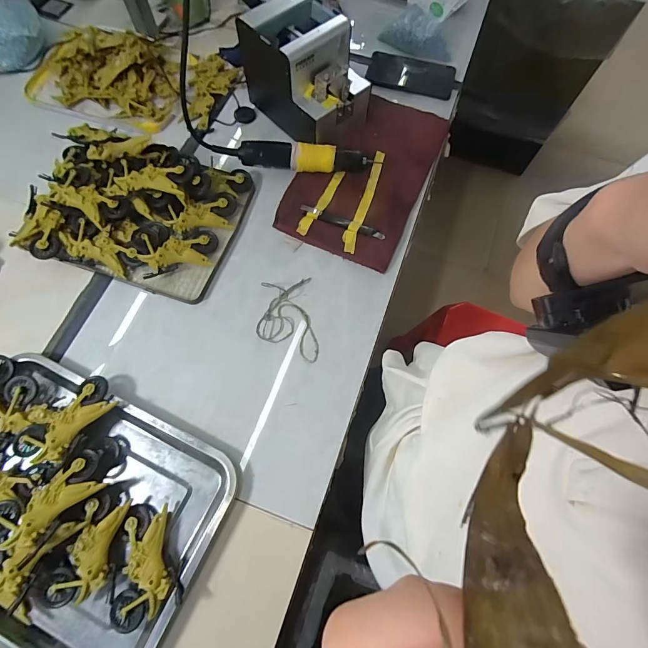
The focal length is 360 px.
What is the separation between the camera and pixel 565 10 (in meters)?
1.047

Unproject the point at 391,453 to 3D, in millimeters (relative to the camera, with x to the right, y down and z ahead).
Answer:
(77, 148, 414)

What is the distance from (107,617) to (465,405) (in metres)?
0.421

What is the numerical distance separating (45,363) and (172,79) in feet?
1.762

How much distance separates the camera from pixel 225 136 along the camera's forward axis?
2.139 ft

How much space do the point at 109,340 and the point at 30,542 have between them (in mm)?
245

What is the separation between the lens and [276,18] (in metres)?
0.557

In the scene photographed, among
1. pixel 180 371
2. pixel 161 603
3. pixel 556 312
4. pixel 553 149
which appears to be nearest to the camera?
pixel 556 312

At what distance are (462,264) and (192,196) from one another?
1192 millimetres

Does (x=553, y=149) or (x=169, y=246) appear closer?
(x=169, y=246)

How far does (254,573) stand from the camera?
422 millimetres

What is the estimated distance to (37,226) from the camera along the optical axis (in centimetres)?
52.2

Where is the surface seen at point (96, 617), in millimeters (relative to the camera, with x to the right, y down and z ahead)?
(-234, 302, 373)

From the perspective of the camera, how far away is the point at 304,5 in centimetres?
55.5

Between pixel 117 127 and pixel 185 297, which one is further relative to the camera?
pixel 117 127

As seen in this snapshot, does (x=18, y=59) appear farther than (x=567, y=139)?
No

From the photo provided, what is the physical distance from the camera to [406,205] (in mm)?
601

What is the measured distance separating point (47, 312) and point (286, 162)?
0.422m

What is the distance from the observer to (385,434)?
438 millimetres

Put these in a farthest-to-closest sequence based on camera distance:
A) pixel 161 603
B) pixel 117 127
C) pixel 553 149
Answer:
pixel 553 149 → pixel 117 127 → pixel 161 603

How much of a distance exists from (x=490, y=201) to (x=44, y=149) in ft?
4.968

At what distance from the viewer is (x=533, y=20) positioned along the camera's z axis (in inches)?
43.01

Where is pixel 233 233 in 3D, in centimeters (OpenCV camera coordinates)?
(-14.2, -14.2, 56.8)
